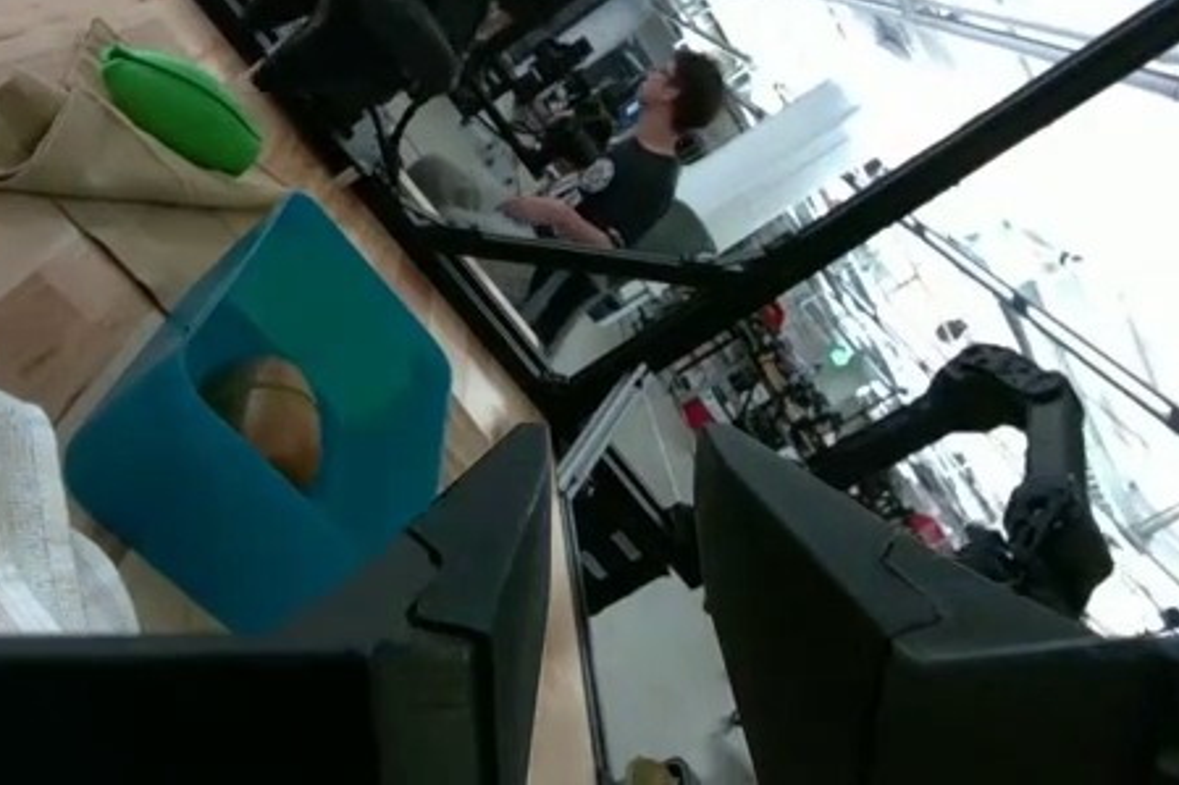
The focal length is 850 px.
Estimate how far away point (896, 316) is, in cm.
439.4
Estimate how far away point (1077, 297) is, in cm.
394.4
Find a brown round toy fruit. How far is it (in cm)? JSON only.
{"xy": [258, 395], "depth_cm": 33.2}
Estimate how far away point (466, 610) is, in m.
0.061
